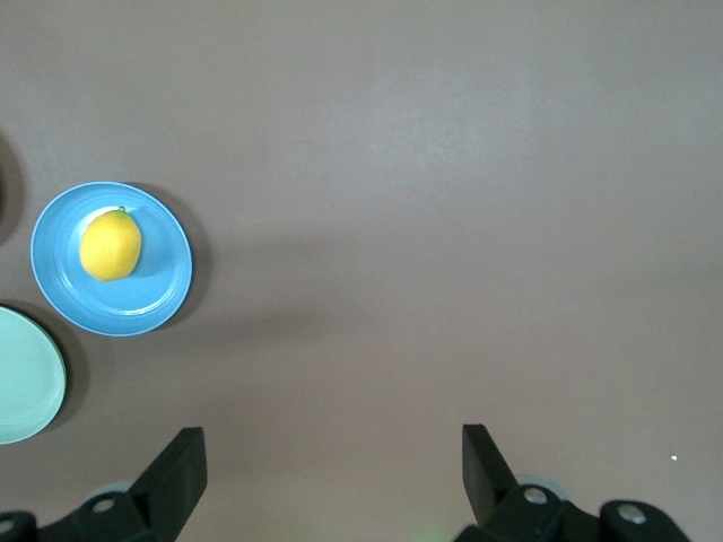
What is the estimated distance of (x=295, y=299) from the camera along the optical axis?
60.3 centimetres

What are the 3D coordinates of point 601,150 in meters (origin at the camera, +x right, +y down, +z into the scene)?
(0.315, -0.162, 0.576)

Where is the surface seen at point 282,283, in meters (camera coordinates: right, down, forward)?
(-0.111, 0.015, 0.598)

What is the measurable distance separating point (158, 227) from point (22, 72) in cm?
24.8

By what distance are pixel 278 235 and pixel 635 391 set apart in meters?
0.567

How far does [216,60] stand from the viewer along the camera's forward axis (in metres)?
0.542

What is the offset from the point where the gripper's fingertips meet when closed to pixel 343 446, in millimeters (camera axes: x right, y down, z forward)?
(-19, 198, 483)

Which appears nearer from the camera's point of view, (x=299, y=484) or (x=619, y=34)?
(x=619, y=34)

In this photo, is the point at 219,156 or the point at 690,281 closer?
the point at 219,156

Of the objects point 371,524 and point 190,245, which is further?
point 371,524

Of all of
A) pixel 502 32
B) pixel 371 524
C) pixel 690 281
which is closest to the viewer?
pixel 502 32

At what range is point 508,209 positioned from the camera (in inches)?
23.13

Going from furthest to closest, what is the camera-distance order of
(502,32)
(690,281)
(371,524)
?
(371,524) > (690,281) > (502,32)

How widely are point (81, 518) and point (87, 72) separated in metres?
0.608

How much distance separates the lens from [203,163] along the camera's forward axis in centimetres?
56.6

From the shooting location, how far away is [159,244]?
0.574 m

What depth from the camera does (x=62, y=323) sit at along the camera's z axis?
59.9cm

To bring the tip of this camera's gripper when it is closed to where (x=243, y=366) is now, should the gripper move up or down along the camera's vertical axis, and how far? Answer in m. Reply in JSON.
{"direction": "down", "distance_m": 0.073}

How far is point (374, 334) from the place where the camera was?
24.25 inches

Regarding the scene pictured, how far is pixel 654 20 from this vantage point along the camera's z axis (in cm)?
54.6

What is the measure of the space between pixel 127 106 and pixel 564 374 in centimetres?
69.8

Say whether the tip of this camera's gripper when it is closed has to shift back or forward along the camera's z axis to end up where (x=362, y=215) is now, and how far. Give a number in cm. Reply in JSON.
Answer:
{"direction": "forward", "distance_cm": 42.0}

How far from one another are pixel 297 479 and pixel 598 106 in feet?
2.203

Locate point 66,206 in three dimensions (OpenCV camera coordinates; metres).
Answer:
(-0.382, -0.086, 0.554)

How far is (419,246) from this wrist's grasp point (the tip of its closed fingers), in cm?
44.9

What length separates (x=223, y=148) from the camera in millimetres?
563

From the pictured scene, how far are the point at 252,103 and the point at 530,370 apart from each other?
53.0 cm
